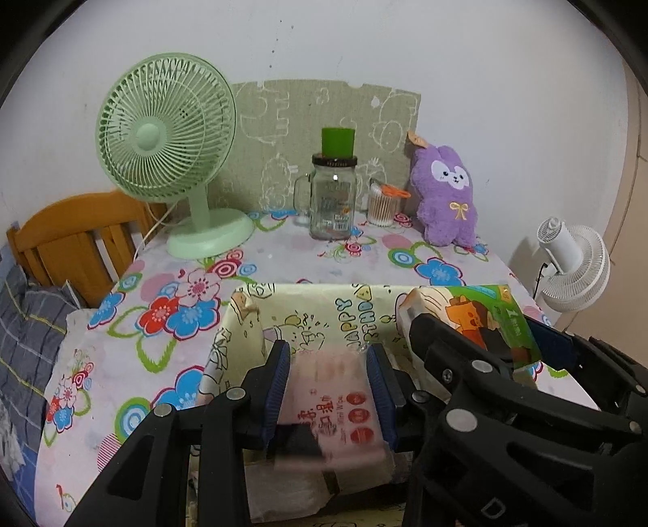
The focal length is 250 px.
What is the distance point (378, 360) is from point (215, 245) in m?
0.360

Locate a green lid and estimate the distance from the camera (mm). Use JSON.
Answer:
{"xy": [338, 143], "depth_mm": 333}

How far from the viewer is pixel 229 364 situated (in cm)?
13.2

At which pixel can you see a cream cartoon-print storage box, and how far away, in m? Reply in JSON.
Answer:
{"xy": [243, 320], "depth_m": 0.161}

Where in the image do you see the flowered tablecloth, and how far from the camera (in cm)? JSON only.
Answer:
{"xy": [170, 308], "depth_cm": 27.9}

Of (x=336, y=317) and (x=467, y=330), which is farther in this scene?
(x=336, y=317)

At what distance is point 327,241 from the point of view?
421 millimetres

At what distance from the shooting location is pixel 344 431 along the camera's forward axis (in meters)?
0.090

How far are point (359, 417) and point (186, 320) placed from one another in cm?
25.0

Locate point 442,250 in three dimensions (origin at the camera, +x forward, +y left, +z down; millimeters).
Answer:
(420, -212, -60)

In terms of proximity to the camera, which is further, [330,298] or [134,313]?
[134,313]

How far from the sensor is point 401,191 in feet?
1.384

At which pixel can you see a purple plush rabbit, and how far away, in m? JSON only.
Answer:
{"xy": [444, 195], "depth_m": 0.404}

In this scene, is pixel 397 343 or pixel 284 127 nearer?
pixel 397 343

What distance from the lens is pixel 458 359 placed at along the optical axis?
0.074m

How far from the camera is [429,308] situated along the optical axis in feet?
0.338

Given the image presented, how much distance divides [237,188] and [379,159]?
1.014 feet

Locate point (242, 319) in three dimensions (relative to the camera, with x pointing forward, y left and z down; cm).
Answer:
(15.8, 5.6, 2.4)

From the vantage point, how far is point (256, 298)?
170mm

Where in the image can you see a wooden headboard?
(77, 239)

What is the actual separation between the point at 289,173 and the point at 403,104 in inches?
11.16

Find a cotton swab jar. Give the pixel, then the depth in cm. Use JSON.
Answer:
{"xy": [383, 203], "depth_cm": 44.7}

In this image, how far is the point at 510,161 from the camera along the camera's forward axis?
1.519 ft
